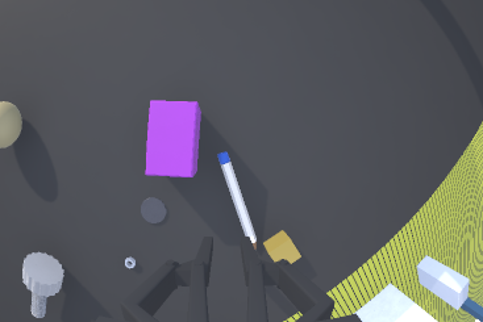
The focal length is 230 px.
Q1. What's the horizontal offset of the ball from the tool tip in this view, in centimetres? Positive means right.
A1. -21.2

Q2. Starting from the current fingertip position, how should the arm move in the gripper frame to reach the pencil, in centimetres? Count right and up and forward as positive.
A2. (0.9, 2.6, 3.3)

Q3. Am I, at my fingertips, closer than 6 cm to the spot at pixel (117, 210)?
A3. no

Q4. Could you work out how far sideways the hand needs to shift to line up with the block at (282, 247), in centimetres? Use signs: + is right.
A4. 4.7

Q5. Is the gripper's aim off the coin by no more than 4.1 cm?
A5. no

Q6. How does the arm need to move the fingertips, in the gripper frame, to reach the bolt, in centimetres? Count right and up and forward as positive.
A6. (-18.3, -5.0, -0.9)

